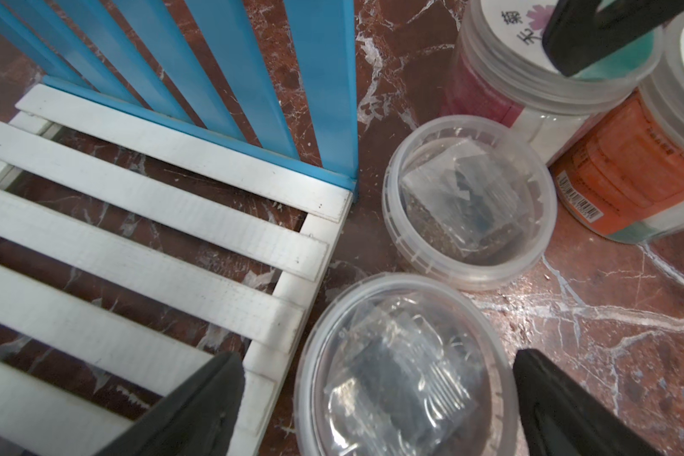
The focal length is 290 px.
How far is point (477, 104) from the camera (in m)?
0.144
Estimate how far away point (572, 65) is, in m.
0.093
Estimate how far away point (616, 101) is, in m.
0.122
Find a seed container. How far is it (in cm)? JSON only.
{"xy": [406, 373], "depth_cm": 9.3}
